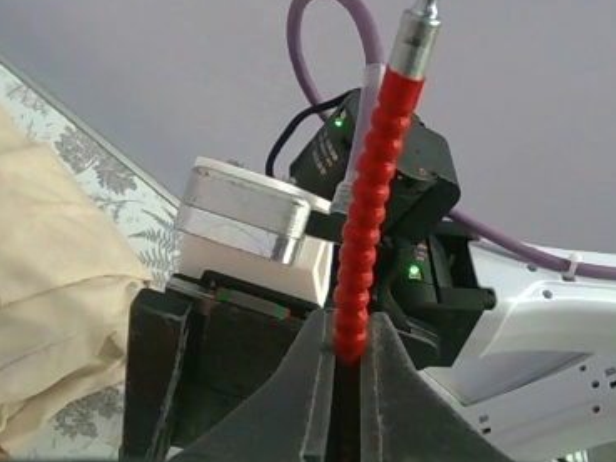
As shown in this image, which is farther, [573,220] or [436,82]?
[573,220]

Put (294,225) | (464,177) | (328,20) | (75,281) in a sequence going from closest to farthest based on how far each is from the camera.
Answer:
(294,225) → (75,281) → (328,20) → (464,177)

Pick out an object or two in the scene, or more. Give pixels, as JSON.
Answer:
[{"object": "cable", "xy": [371, 179]}]

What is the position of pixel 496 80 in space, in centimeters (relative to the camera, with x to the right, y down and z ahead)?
(18.9, -15.0, 70.5)

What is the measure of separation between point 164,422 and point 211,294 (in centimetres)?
5.4

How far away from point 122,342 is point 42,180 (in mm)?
152

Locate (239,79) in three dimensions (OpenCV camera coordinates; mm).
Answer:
(-69, -158, 753)

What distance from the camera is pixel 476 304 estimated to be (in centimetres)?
37.3

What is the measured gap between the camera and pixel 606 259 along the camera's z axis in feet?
1.39

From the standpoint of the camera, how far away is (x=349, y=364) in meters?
0.11

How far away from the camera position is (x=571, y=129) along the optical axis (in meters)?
0.72

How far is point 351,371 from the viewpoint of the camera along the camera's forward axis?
11.2 cm

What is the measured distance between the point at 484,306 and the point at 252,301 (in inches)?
6.00

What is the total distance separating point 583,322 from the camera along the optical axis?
1.337 feet

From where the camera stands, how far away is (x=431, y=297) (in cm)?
36.3

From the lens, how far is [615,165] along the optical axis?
28.82 inches

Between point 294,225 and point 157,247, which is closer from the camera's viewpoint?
point 294,225

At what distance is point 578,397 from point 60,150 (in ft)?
1.71
